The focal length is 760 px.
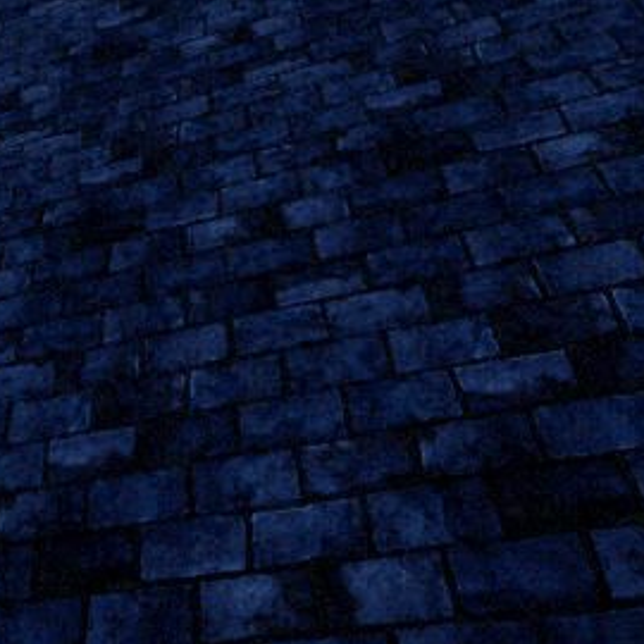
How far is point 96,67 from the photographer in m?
4.33

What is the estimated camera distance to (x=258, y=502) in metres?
2.69

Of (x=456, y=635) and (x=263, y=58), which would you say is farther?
(x=263, y=58)

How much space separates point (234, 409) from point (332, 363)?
0.39m

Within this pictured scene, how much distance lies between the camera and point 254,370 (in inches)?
117

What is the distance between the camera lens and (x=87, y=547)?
8.83ft

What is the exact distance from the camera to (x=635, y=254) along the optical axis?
2.98m

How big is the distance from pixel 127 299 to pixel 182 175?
0.74 metres

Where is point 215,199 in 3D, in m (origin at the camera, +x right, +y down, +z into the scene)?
(-0.49, -0.57, 3.50)

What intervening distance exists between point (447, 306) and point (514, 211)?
0.51 m

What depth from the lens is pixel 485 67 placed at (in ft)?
12.0

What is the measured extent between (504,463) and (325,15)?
2.64 metres

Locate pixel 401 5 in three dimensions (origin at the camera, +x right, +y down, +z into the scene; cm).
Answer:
(44, -171, 406)

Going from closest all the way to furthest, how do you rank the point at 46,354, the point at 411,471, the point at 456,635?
the point at 456,635
the point at 411,471
the point at 46,354

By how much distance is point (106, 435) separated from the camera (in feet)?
9.56

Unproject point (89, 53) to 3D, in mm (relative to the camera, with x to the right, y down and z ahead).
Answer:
(-1445, -1673, 4437)

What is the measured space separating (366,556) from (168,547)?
2.06 ft

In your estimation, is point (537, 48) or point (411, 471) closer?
point (411, 471)

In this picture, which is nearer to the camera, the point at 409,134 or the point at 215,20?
the point at 409,134

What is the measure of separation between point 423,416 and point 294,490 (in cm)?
49

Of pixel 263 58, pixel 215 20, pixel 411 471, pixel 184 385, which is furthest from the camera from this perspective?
pixel 215 20

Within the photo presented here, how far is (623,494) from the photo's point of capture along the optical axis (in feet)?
8.37

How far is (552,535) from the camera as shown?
99.1 inches
